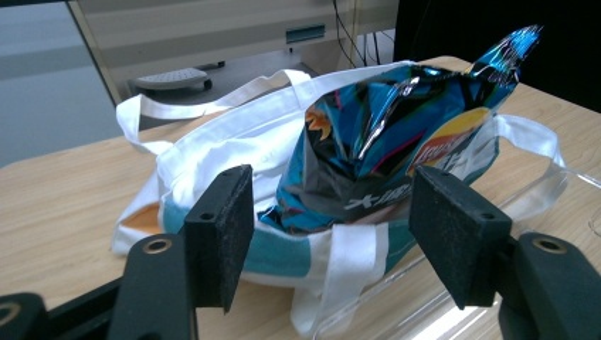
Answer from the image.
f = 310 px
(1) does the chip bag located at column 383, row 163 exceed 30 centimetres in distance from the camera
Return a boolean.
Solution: false
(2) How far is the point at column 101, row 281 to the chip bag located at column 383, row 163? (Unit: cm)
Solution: ~26.2 centimetres
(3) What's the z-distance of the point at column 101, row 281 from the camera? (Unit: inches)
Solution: 10.5 inches, roughly.
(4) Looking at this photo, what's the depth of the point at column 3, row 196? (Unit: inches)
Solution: 13.9 inches or so.
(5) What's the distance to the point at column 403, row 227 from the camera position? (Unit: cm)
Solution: 17.7 centimetres.
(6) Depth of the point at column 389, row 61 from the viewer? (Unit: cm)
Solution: Close to 185.8 centimetres.
